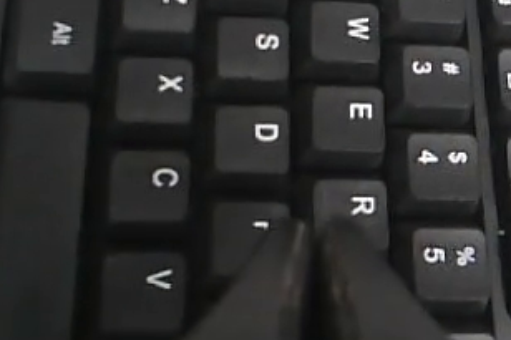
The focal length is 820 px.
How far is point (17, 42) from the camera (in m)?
0.159
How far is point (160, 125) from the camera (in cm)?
15.6
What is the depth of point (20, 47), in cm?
15.8
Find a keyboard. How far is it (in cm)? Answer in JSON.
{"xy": [218, 12], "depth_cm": 16.7}
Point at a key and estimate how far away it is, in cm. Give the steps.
Pixel: (52, 20)
Endpoints: (10, 35), (94, 43)
Size in pixels = sqrt((94 - 10)**2 + (43 - 35)**2) = 84 px
True size ~ 1.6 cm
Depth = focal length * true size / size in pixels = 820 * 1.6 / 84 = 15.6 cm
